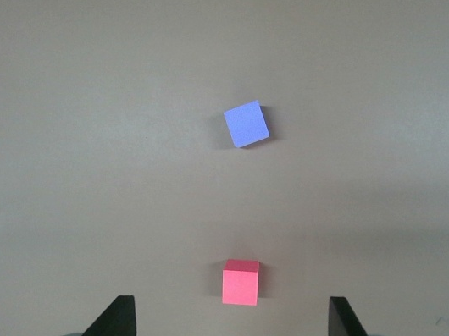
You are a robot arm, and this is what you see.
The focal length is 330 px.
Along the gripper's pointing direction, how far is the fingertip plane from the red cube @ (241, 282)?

0.401 m.

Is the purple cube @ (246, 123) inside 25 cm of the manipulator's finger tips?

No.

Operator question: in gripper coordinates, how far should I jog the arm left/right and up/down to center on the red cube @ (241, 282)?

0.011 m to the left; 0.133 m down.

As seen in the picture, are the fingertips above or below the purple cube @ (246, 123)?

Below.

